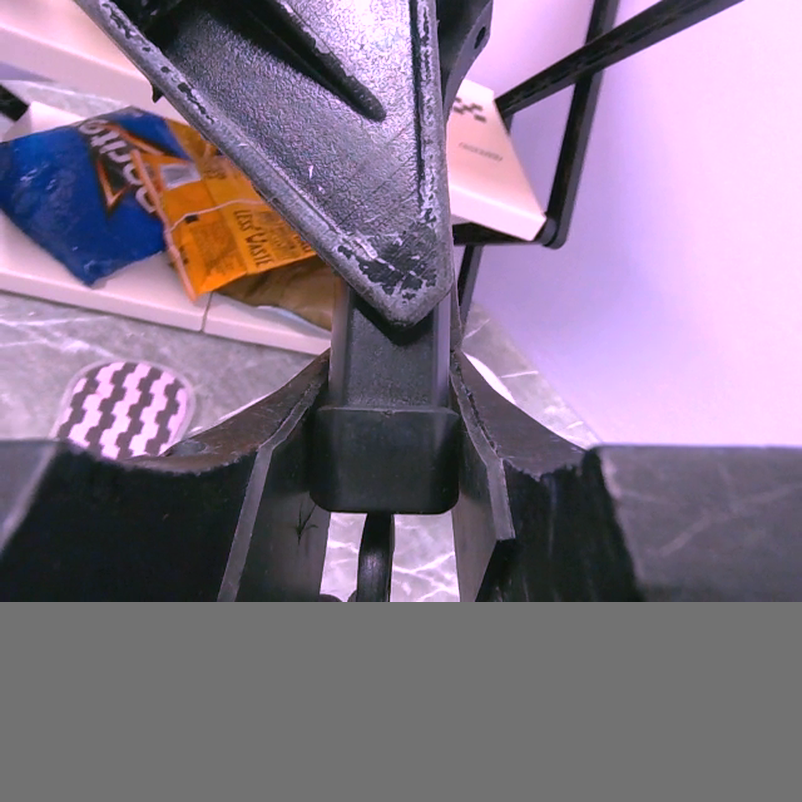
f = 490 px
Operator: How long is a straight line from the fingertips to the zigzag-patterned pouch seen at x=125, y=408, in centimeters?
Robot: 31.3 centimetres
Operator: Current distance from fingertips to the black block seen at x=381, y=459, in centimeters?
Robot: 7.1 centimetres
